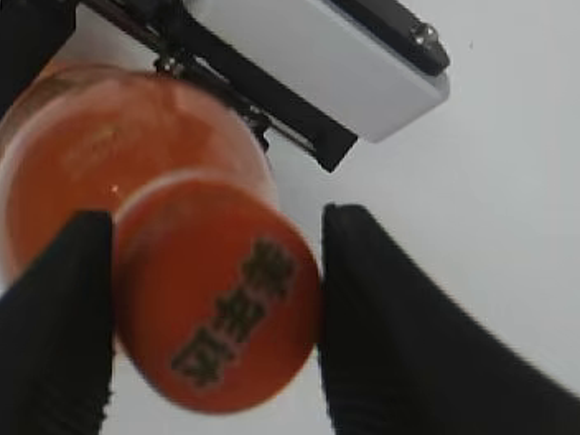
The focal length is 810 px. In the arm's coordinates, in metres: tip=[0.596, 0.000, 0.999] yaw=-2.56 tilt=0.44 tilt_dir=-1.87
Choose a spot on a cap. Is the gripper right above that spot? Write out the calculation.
Cap: pixel (223, 315)
Where the gripper would land: (219, 274)
Error right in the picture ~ -0.003 m
Error up in the picture ~ -0.001 m
Picture right, in the arm's axes = (cos(yaw), sin(yaw)) = (cos(-2.56), sin(-2.56)) = (-0.836, -0.549)
Picture up, in the arm's axes = (-sin(yaw), cos(yaw)) = (0.549, -0.836)
Move = error right * picture right + error up * picture up = -0.003 * (-0.836, -0.549) + (-0.001) * (0.549, -0.836) = (0.002, 0.002) m
Goal = tip + move = (0.596, 0.000) + (0.002, 0.002) = (0.598, 0.002) m
Length of the move = sqrt(0.002**2 + 0.002**2) = 0.003 m
Lined up (within 0.02 m)? 0.003 < 0.02, so yes
